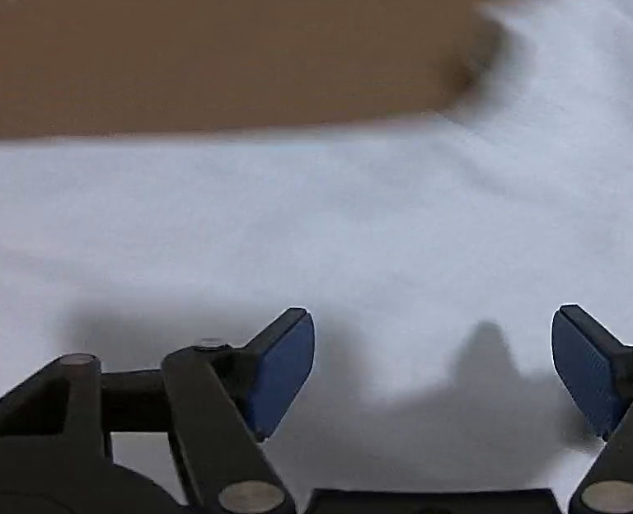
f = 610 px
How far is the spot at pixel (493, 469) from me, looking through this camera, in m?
Estimated at 0.169 metres.
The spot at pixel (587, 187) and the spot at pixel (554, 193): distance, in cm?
I'd say 1.4 centimetres.
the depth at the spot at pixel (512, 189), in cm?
About 23.0 centimetres.
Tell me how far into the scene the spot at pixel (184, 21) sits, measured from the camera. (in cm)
Somewhere near 36.3 centimetres.
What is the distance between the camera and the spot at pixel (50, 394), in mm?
That's 90 millimetres.
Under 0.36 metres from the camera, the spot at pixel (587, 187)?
Yes
